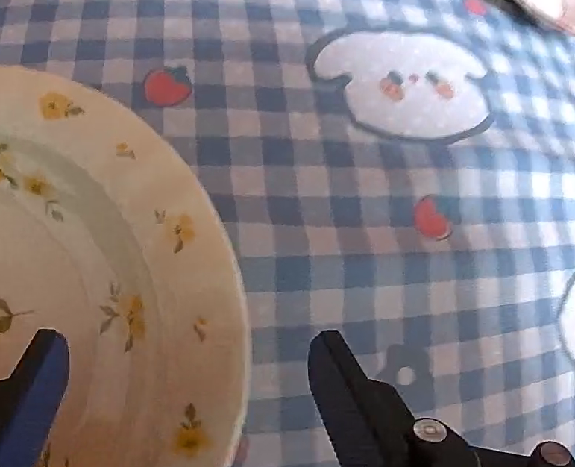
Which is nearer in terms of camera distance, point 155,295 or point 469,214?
point 155,295

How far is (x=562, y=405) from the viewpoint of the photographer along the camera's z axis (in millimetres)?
214

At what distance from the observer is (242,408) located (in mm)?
132

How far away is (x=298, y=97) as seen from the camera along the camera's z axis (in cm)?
22.0

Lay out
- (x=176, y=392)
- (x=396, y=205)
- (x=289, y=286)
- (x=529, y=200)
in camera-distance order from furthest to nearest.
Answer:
(x=529, y=200)
(x=396, y=205)
(x=289, y=286)
(x=176, y=392)

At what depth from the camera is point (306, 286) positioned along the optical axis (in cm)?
19.3

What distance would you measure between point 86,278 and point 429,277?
0.151 metres

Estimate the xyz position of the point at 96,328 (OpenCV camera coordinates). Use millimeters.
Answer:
(-65, 34, 147)

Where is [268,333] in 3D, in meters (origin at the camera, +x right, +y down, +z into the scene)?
(-0.007, 0.040, 0.184)

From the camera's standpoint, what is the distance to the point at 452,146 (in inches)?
9.31

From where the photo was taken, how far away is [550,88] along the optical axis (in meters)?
0.283

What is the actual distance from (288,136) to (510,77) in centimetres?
17.3

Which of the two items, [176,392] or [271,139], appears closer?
[176,392]

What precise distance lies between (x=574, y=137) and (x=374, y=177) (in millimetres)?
179

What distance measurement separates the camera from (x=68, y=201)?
0.148m

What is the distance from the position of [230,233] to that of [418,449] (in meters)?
0.130

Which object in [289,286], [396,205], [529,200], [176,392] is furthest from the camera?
[529,200]

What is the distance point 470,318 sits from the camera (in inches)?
8.29

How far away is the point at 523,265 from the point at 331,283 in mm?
116

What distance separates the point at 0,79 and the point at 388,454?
0.559ft

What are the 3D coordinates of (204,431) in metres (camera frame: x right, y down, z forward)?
(-0.022, 0.059, 0.126)

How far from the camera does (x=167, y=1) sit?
0.220m
